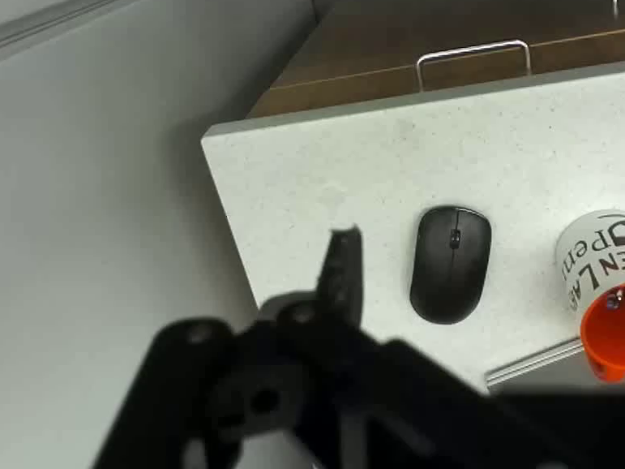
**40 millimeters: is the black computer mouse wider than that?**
Yep.

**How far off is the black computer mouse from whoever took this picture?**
About 492 millimeters.

